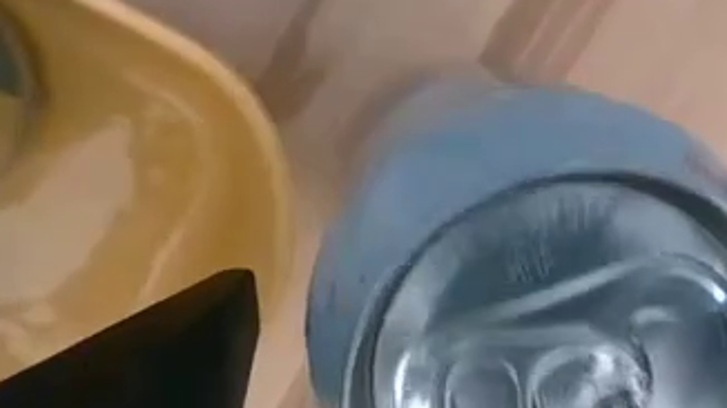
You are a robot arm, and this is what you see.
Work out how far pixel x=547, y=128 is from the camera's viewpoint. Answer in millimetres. around 82 millimetres
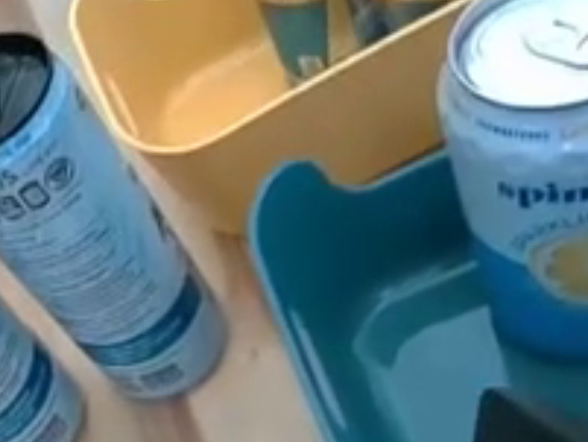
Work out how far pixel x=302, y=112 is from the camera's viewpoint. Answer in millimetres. around 361 millimetres
